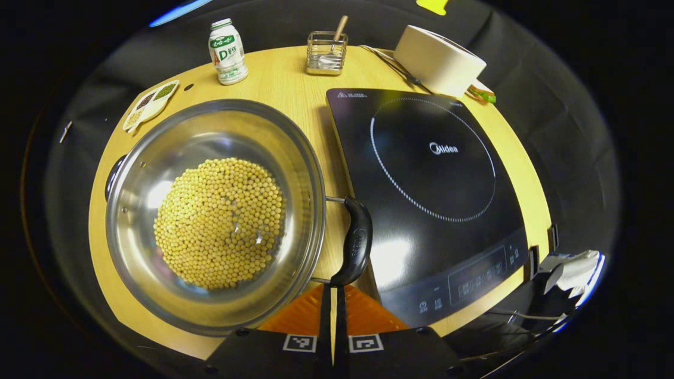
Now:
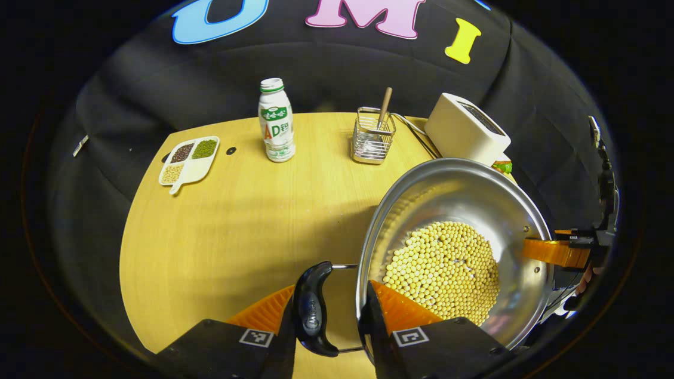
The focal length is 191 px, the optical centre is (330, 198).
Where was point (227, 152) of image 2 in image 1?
[185, 89]
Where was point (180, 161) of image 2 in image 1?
[142, 107]
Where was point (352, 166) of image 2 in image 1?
[305, 78]
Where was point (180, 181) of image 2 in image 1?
[139, 121]
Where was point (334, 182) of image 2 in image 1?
[283, 92]
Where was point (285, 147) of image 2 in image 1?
[235, 68]
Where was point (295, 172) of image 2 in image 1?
[244, 90]
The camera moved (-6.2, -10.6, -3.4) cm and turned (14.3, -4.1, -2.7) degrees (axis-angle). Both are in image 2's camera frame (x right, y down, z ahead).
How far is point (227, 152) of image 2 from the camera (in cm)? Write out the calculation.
In image 1: (185, 89)
Lens distortion: too large to triangulate
Depth ≈ 41.7 cm
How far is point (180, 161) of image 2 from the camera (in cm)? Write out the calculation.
In image 1: (142, 107)
Lens distortion: too large to triangulate
Depth ≈ 37.2 cm
